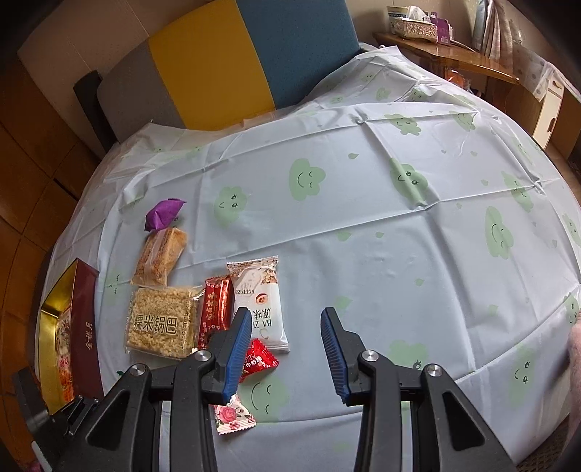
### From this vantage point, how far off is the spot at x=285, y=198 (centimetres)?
That's 25.1 cm.

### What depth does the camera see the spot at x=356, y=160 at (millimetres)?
Estimated at 250 mm.

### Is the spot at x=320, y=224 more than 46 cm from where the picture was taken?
Nope.

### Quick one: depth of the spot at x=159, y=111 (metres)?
I'd say 0.679 m.

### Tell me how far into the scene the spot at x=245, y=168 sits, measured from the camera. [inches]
It's roughly 11.6 in from the lens.

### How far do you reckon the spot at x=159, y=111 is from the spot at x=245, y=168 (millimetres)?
Around 765 mm.

